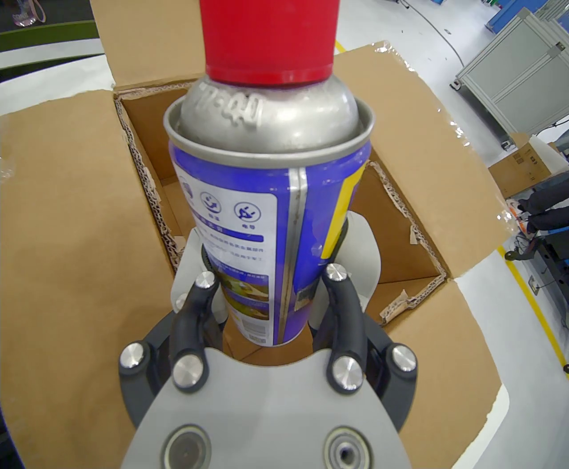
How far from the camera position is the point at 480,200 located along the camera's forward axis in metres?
0.229

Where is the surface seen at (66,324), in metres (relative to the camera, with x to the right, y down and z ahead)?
(-0.131, 0.062, 0.122)

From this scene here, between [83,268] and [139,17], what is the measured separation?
24.2 centimetres

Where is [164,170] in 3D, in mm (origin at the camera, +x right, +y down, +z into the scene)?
(-166, -80, 309)

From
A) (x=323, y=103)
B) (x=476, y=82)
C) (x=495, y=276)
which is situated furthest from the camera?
(x=476, y=82)

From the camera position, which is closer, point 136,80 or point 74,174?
point 74,174

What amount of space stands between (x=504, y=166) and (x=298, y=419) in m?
2.515

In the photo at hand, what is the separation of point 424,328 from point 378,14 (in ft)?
12.098

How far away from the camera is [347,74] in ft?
0.865

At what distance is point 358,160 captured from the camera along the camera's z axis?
2.41 inches

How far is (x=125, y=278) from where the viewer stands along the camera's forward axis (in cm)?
13.9

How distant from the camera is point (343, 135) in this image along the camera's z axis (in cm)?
6.1

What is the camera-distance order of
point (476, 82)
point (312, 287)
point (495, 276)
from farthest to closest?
point (476, 82), point (495, 276), point (312, 287)

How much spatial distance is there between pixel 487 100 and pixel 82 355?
3.258 m

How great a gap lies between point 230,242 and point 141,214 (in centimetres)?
11.9

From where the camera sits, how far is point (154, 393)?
6.1 centimetres

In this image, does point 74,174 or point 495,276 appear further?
point 495,276

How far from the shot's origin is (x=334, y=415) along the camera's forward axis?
4.9 cm

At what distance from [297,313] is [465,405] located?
8.16 inches

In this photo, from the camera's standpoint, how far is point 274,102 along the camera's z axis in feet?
0.173

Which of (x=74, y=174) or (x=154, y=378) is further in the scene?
(x=74, y=174)

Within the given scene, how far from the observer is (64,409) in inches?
4.26

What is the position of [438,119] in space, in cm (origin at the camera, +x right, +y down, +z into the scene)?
(20.2, -13.2, 25.1)
